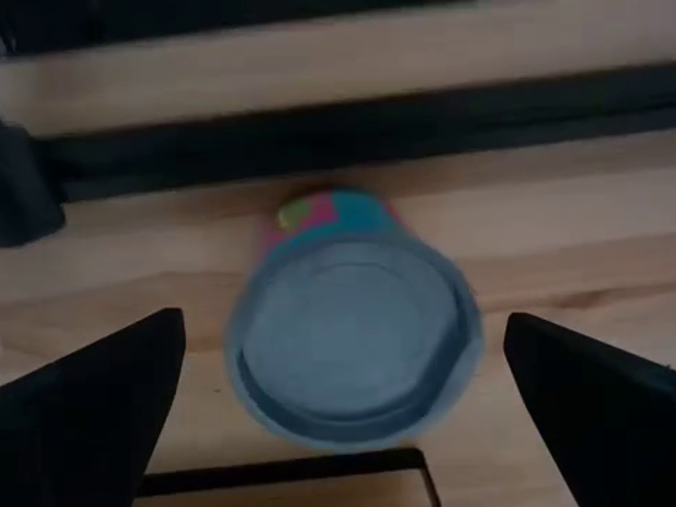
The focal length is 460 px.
Can you tell if point (556, 233) is closer to the camera than point (587, 51)?
=> No
Depth reading at point (151, 417)?
=> 86mm
does point (355, 424) sit further than 100mm away from the lens
=> Yes
What distance is point (95, 97) from the camera at?
=> 141mm
Which object lies further away from the lens, point (466, 114) or point (244, 396)?
=> Point (466, 114)
